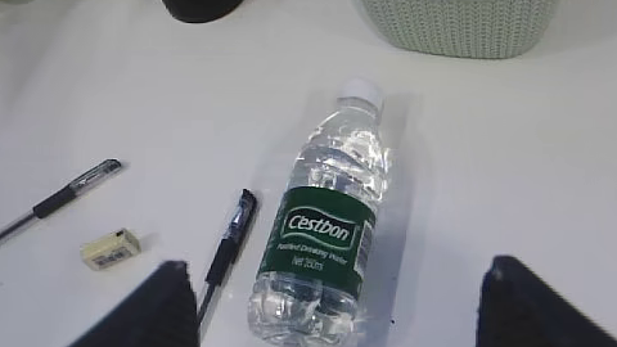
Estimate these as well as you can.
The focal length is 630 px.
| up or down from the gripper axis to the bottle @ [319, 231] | down |
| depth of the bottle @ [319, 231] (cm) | 35.0 |
